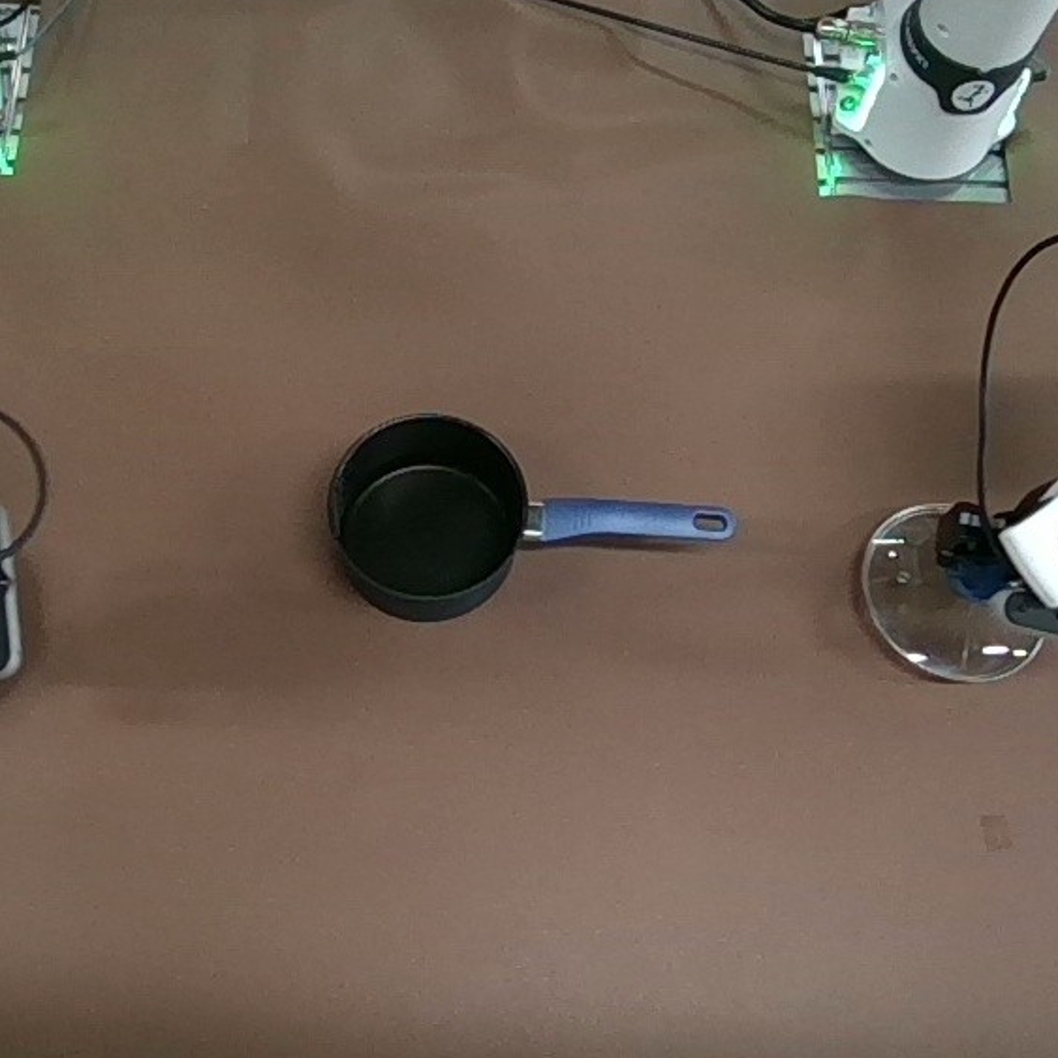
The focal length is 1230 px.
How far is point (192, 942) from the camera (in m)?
1.012
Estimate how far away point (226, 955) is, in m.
1.011
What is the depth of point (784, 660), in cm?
109.0
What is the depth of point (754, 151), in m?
1.263
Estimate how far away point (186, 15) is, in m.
1.318
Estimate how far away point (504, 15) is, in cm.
128.3
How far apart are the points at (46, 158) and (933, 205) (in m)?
0.908
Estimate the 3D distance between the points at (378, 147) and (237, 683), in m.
0.576
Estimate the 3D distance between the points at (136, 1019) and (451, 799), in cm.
31.4
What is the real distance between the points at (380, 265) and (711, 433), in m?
0.363
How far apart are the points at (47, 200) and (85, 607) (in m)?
0.443
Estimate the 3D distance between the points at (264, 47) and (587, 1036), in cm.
102.3
